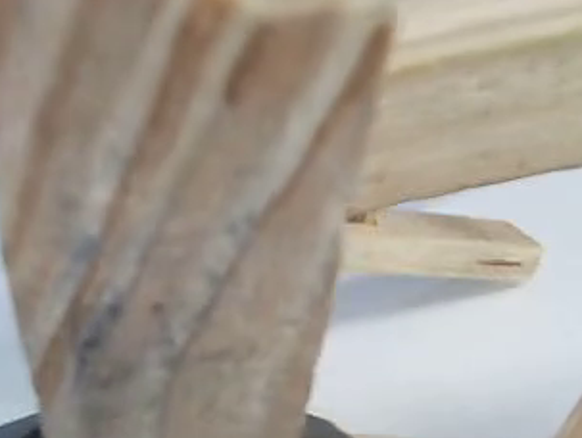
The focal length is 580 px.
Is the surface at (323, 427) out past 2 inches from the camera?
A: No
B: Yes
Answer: B
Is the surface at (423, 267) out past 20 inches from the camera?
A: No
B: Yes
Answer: A
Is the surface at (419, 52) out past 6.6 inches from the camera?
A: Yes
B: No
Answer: B
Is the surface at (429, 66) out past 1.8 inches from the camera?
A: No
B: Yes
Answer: B
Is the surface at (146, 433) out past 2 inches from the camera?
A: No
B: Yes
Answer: B
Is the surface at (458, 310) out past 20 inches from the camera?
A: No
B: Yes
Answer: A
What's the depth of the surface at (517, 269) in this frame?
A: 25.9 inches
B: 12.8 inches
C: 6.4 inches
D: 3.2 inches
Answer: B
